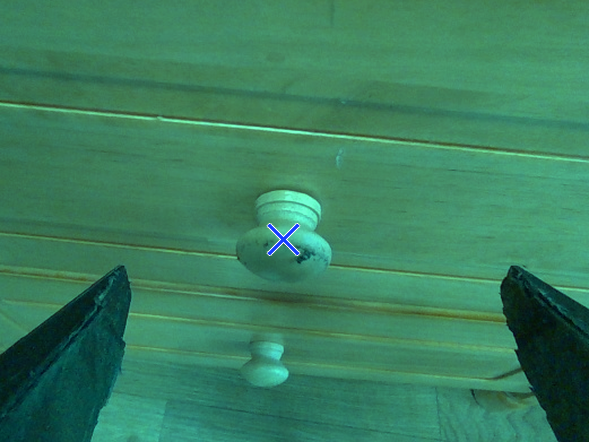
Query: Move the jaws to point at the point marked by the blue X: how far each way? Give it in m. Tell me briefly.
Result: 0.005m to the left and 0.004m up.
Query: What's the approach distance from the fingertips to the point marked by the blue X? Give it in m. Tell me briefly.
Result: The point marked by the blue X is 0.009m ahead.
